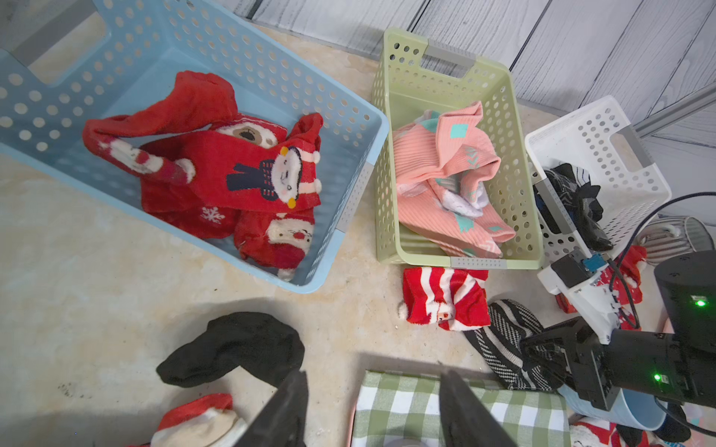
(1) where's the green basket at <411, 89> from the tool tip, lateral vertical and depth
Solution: Right by 7.2cm, up by 10.4cm, forward by 39.3cm.
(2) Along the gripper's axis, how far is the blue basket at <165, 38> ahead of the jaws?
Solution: 30.3cm.
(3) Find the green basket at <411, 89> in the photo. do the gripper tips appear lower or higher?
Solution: Lower.
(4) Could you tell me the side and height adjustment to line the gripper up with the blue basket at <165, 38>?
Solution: Left by 23.9cm, up by 15.1cm.
